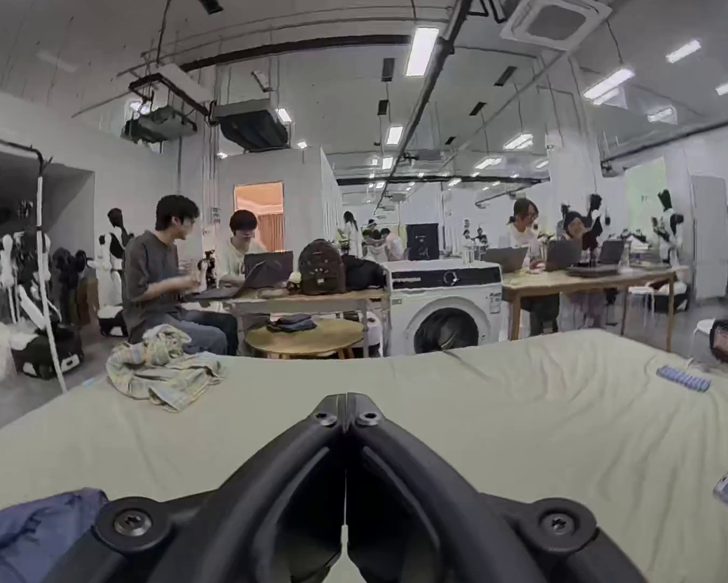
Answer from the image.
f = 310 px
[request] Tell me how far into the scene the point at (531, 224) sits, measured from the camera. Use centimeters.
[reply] approximately 229.0 centimeters
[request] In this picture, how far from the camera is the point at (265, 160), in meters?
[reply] approximately 5.863 meters
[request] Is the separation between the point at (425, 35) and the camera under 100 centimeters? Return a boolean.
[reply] false
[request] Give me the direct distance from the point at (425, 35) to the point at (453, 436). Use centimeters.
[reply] approximately 393.5 centimeters
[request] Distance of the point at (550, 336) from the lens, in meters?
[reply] approximately 1.150 meters
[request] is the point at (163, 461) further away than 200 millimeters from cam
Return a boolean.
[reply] true
